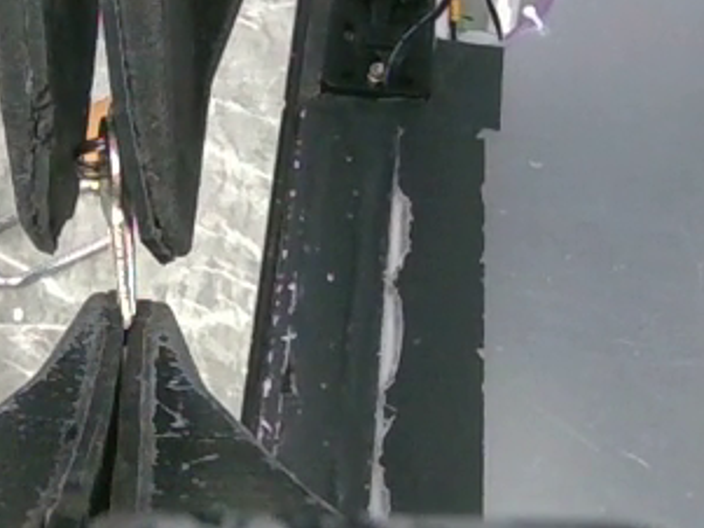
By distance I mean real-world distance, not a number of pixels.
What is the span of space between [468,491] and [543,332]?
10.1cm

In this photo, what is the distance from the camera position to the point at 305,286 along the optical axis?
583 mm

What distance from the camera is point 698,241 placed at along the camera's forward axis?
0.622 m

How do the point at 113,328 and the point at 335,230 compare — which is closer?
the point at 113,328

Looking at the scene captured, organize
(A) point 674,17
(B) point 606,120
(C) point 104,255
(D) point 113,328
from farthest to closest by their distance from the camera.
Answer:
(A) point 674,17 > (B) point 606,120 > (C) point 104,255 > (D) point 113,328

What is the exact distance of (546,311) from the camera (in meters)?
0.590

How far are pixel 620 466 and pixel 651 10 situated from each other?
313 millimetres

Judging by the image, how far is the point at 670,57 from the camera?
0.682 m

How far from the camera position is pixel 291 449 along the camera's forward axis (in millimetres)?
540

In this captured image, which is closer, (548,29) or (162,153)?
(162,153)

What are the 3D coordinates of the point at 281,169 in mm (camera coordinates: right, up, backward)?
(-45, 59, -621)

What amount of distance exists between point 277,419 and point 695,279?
25.1 centimetres

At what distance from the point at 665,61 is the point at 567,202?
13.1 centimetres

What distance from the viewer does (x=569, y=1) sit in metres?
0.698

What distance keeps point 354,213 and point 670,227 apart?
0.182m

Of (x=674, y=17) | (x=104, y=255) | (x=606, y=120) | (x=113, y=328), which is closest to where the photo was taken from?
(x=113, y=328)

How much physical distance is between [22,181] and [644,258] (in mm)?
522

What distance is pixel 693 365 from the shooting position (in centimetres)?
58.5

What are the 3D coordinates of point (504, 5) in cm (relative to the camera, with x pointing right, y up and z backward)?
(9.8, 17.3, -69.0)

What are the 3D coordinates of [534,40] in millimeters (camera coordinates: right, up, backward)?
(116, 147, -679)

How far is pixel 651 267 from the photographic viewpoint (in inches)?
23.99

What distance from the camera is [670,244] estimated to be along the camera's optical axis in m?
0.618

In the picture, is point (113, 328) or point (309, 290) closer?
point (113, 328)
